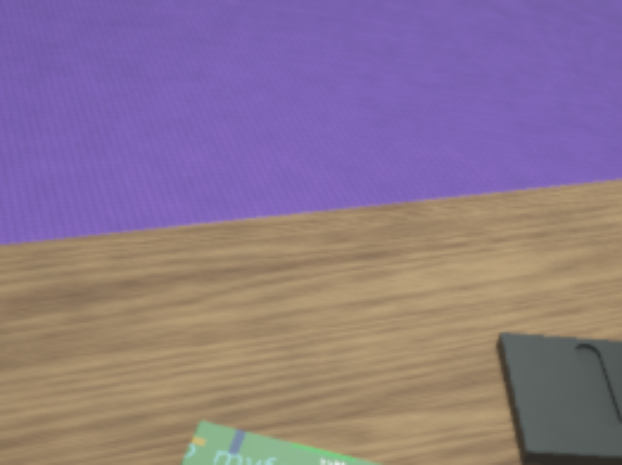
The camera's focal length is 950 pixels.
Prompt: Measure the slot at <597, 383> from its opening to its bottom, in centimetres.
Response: 0.3

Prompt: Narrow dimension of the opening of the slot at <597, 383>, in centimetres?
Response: 1.5

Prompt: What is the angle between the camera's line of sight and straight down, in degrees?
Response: 53

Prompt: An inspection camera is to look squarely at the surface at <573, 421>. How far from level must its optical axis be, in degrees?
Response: 90

